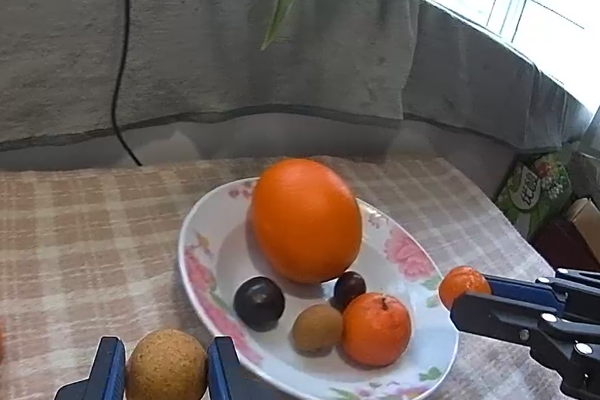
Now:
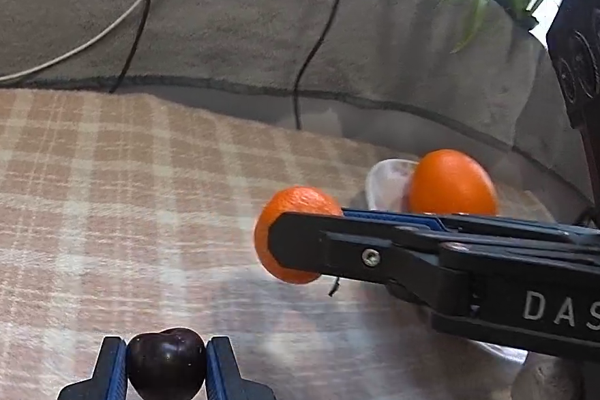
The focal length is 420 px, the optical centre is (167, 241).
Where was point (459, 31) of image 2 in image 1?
[311, 10]
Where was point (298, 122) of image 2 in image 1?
[136, 159]
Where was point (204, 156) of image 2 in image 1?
[15, 231]
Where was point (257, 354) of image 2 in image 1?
out of view
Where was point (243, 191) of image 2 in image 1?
[52, 263]
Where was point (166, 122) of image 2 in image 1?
out of view
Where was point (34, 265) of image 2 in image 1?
out of view
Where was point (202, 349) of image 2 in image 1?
on the gripper
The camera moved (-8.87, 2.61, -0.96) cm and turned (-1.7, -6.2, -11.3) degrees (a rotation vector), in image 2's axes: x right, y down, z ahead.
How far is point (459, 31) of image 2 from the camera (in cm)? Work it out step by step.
Same point in image 1: (311, 10)
Lens distortion: too large to triangulate
Estimated depth ≈ 29.4 cm
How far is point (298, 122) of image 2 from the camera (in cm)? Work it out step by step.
Same point in image 1: (136, 159)
Lens distortion: too large to triangulate
Estimated depth ≈ 36.0 cm
